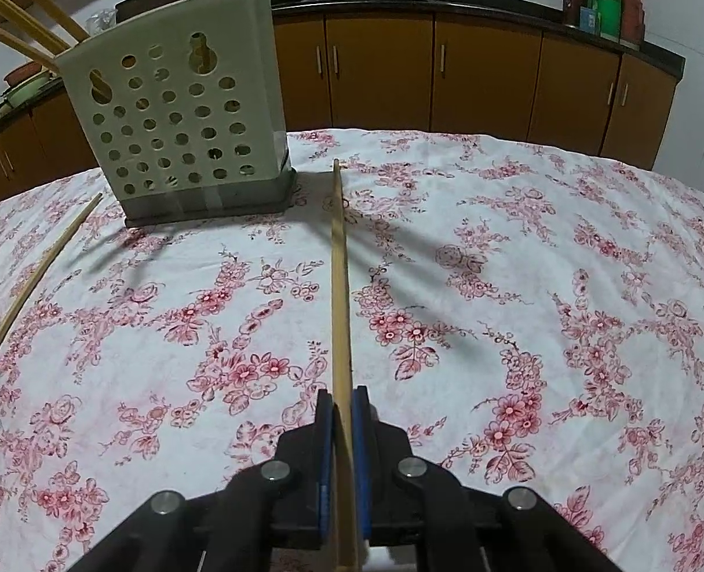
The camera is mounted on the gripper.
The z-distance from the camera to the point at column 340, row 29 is 1.023 meters.
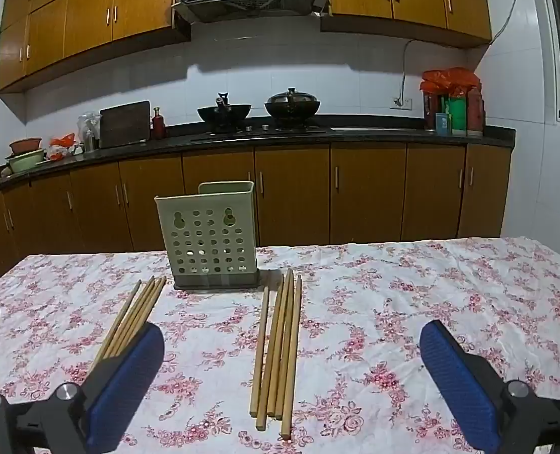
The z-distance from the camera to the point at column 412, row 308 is 0.376 meters.
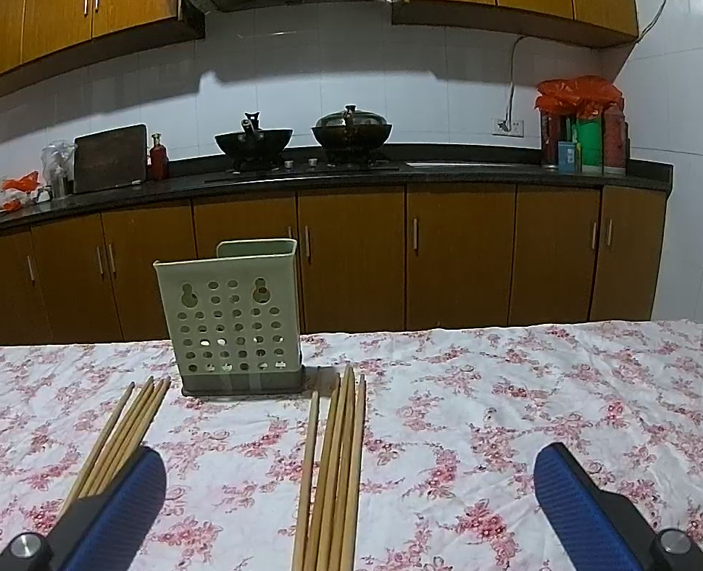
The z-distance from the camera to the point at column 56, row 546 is 0.061 meters.
